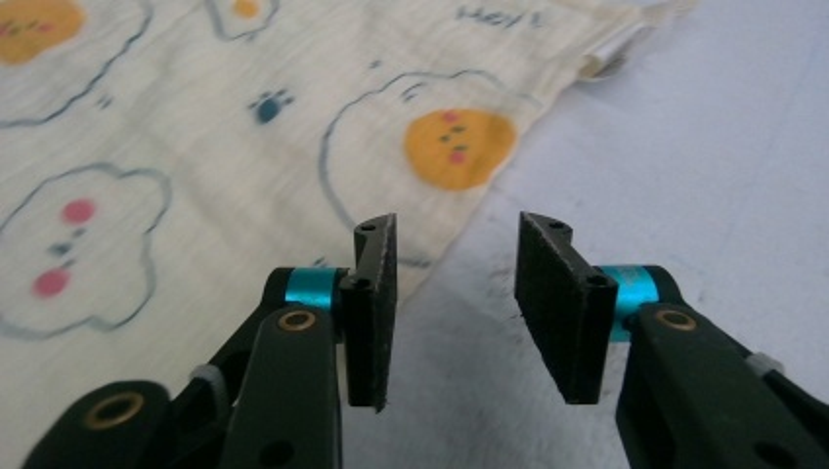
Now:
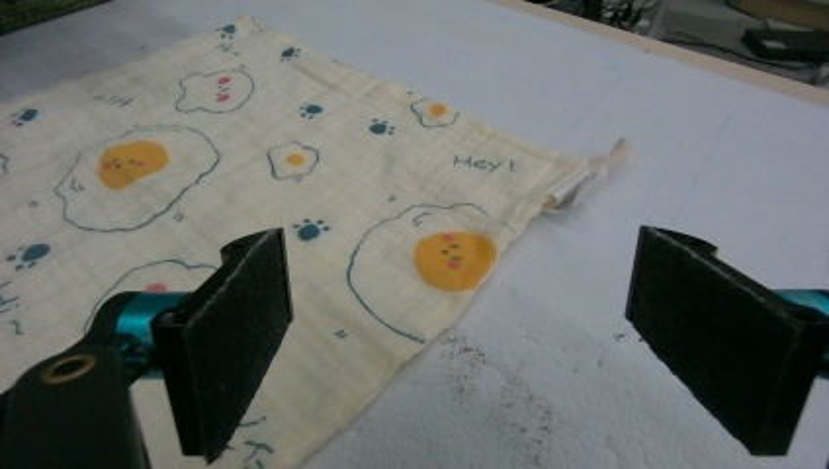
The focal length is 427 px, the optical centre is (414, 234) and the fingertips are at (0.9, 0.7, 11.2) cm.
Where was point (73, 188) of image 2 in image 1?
out of view
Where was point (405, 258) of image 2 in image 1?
[393, 147]
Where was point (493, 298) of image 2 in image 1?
[513, 198]
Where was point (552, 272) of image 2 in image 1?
[592, 162]
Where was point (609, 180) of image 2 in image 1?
[671, 34]
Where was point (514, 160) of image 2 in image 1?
[540, 12]
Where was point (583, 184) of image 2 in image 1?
[635, 41]
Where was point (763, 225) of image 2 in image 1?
out of view
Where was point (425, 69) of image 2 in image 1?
out of view
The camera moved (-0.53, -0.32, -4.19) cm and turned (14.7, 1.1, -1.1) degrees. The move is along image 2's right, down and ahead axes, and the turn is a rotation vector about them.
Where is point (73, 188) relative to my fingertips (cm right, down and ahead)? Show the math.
Match in image 1: out of view, so can't triangulate
Depth ≈ 21.7 cm
Right of the camera ≈ -17.5 cm
Down from the camera ≈ -2.3 cm
Offset = (right, down, depth) - fingertips = (-17.5, -2.3, 21.7) - (0.9, 0.7, 11.2) = (-18.4, -3.0, 10.5) cm
Is that point where the fingertips would close? no
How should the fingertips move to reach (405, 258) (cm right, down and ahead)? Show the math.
Match in image 1: (393, 147)
Lens distortion: small
Corrected for the turn = (393, 147) rotated by (-14.7, -1.1, 1.1) degrees = (386, 257)
Disparity in x = 386 - 405 = -19 px
Pixels from centre = 386 - 414 = -28 px
Depth = (focal length * move right - pixels from centre * move ahead) / disparity = (427 * (-0.53) - (-28) * (-4.19)) / (-19) = (-226.31 - 117.32) / (-19) = -343.63 / (-19) = 18.1 cm
Right of the camera = (x - centre x) * depth / focal length = (405 - 414) * 18.1 / 427 = -0.4 cm
Down from the camera = (y - centre y) * depth / focal length = (258 - 234) * 18.1 / 427 = 1.0 cm
Offset = (right, down, depth) - fingertips = (-0.4, 1.0, 18.1) - (0.9, 0.7, 11.2) = (-1.3, 0.3, 6.9) cm
Is that point where the fingertips would close? no
